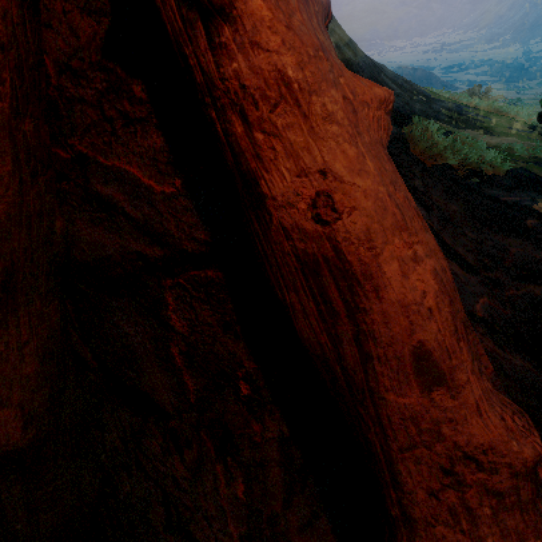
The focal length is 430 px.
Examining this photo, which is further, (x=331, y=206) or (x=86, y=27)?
(x=86, y=27)

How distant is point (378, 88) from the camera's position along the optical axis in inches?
38.6

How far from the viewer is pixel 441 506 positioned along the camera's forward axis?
0.99 m

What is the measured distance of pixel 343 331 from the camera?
0.98 metres

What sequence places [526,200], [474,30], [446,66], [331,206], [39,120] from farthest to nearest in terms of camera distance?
[474,30] > [446,66] > [526,200] > [39,120] > [331,206]

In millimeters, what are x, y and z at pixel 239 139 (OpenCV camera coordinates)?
(-71, -300, 942)

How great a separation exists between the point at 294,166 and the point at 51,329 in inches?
48.1

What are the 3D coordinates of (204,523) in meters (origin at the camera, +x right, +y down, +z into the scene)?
(-0.24, 0.91, 1.66)

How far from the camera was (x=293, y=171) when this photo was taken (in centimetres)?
93

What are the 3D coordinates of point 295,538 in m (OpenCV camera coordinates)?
(0.09, 0.90, 1.55)

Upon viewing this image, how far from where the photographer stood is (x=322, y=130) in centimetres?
90

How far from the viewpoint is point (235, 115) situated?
0.92 meters

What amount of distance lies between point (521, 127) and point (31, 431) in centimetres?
711

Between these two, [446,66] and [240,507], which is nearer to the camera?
[240,507]

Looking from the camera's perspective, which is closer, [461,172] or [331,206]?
[331,206]

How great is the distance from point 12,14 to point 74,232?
2.45 feet

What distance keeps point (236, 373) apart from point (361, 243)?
2.60 ft

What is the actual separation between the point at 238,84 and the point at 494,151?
319cm

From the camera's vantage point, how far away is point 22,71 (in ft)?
4.47

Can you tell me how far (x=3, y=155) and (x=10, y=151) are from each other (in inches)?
1.0

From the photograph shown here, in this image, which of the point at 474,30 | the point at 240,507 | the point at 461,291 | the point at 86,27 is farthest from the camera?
the point at 474,30

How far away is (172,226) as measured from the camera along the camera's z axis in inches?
56.0

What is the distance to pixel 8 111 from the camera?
1.36 metres
